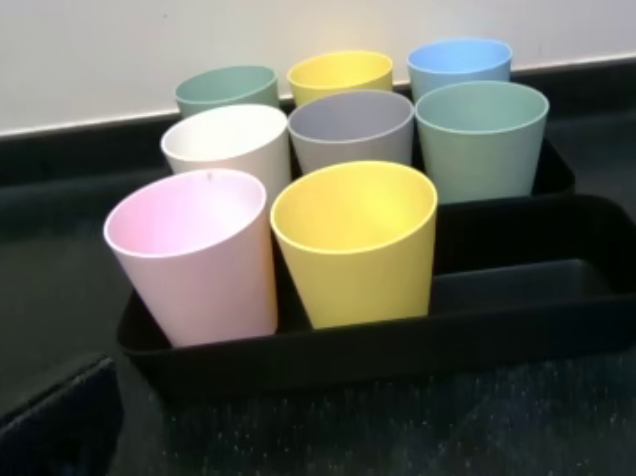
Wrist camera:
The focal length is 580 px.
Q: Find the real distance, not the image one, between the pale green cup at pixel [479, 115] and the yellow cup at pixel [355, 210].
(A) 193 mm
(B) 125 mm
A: (B) 125 mm
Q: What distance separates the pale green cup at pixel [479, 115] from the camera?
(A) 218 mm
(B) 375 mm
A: (B) 375 mm
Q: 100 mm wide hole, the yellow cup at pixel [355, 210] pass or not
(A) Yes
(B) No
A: (A) Yes
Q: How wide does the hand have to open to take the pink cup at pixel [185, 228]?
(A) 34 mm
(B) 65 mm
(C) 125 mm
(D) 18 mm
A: (B) 65 mm
